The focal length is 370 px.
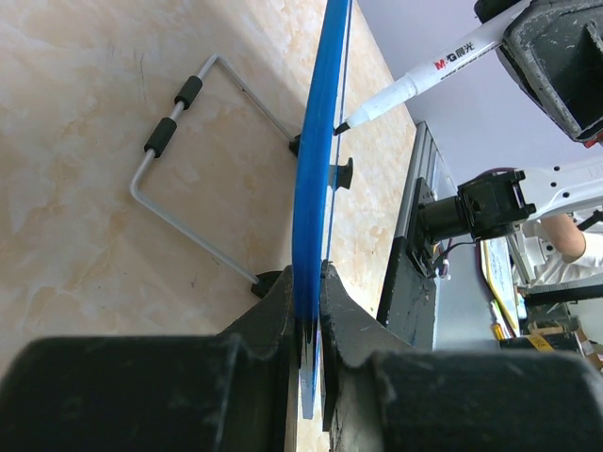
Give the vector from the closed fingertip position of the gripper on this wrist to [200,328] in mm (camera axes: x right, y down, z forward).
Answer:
(-62, 40, 63)

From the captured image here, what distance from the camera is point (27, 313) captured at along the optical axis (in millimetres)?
148

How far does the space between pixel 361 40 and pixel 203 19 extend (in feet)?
1.293

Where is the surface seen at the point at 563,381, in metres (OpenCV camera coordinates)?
(0.022, 0.013, 0.031)

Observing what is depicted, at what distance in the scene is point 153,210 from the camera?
0.207m

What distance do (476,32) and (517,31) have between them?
1.5cm

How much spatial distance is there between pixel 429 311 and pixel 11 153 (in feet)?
1.606

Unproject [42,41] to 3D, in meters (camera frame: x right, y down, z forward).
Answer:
(-0.131, -0.092, 0.181)

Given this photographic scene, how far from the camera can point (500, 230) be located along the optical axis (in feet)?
1.625

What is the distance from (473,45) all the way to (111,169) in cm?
18.0

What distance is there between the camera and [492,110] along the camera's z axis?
0.742 metres

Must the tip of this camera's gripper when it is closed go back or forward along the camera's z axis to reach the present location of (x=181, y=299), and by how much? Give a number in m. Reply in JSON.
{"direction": "forward", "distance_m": 0.058}

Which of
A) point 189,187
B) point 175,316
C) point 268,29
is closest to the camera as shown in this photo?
point 175,316

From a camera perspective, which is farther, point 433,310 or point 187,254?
point 433,310

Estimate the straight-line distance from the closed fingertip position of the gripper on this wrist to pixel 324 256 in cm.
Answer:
19.1

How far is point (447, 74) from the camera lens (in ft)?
0.462

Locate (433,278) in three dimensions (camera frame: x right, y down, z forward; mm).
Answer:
(192, 78, 554)

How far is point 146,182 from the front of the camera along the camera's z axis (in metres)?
0.209

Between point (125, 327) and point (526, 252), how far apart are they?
154.8cm

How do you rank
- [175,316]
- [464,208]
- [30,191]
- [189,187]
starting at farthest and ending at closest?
[464,208], [189,187], [175,316], [30,191]

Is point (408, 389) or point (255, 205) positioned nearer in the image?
point (408, 389)

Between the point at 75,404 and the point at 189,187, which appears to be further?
the point at 189,187

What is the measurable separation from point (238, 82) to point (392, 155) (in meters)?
0.335

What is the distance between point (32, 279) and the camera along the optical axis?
0.153 meters

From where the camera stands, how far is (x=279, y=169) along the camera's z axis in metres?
0.319

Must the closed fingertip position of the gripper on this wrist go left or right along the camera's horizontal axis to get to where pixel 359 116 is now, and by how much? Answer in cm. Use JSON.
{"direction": "right", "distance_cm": 2.0}

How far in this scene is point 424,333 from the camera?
48.0 centimetres
